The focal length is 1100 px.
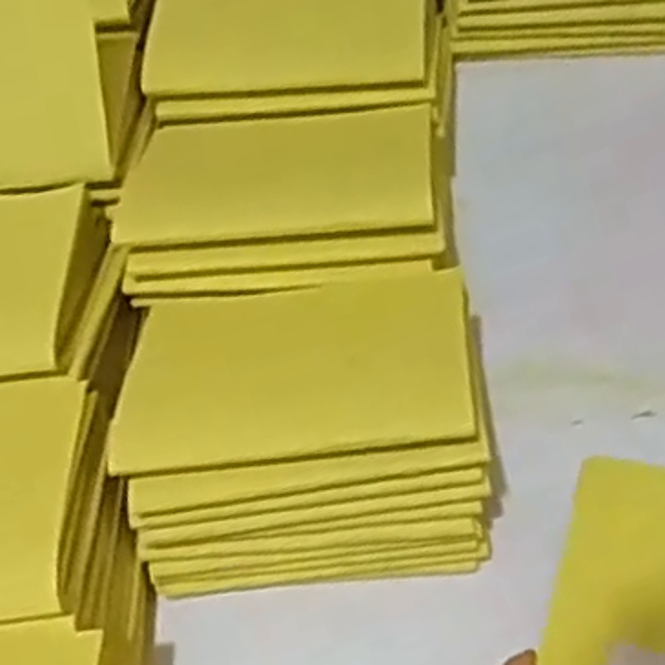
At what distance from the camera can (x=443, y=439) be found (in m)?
0.467

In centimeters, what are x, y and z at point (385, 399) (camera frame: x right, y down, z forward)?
(2.4, 3.0, 48.5)

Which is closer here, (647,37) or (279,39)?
(279,39)

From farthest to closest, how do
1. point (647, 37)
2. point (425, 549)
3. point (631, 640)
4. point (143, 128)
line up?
point (647, 37) → point (143, 128) → point (425, 549) → point (631, 640)

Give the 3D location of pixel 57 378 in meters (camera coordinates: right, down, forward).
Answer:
(-0.127, 0.021, 0.516)

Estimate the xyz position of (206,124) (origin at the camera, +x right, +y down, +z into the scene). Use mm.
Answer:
(-72, -119, 634)

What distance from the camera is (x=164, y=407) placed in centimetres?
50.3

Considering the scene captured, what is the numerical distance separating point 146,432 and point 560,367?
0.247m

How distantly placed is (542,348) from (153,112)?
26.2cm

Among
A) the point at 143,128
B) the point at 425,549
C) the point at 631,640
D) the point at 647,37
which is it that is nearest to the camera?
the point at 631,640

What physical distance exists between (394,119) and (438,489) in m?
0.222

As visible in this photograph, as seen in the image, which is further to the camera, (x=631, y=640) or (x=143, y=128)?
(x=143, y=128)

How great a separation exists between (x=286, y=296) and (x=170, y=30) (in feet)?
0.717

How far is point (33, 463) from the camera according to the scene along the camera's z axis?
0.490 m

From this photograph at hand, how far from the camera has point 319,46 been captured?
650 millimetres

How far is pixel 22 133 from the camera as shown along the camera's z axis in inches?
22.98

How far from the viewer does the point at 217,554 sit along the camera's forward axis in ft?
1.739

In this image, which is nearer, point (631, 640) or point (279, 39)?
point (631, 640)

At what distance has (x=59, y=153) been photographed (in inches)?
22.82

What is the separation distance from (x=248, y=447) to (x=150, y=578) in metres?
0.095

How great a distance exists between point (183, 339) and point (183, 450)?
61 mm

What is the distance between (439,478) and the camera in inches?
19.43

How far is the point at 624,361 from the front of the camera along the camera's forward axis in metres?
0.608
